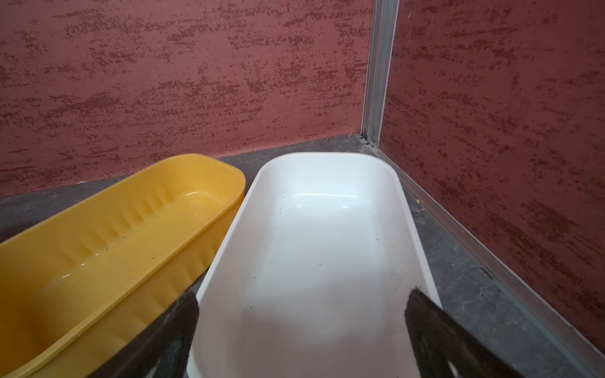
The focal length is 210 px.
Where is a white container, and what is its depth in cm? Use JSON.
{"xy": [318, 268], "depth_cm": 22.5}
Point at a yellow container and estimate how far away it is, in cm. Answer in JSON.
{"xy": [95, 271], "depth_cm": 24.7}
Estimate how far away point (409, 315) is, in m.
0.092
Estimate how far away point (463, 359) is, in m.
0.063
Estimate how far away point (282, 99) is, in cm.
43.9
